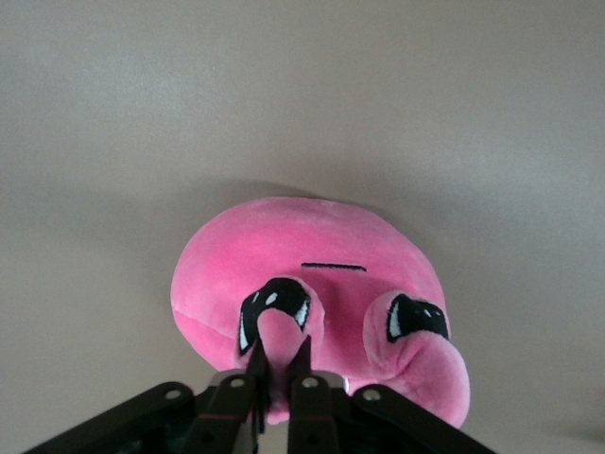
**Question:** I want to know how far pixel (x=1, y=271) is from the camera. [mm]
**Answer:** 309

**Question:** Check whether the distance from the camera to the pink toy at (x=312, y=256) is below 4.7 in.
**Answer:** no

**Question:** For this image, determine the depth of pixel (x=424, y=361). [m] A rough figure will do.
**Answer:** 0.15

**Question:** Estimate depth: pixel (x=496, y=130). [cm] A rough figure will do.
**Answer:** 31

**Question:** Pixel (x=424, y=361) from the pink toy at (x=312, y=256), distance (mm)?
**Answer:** 75

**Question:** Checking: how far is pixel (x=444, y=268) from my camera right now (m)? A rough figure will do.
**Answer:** 0.33

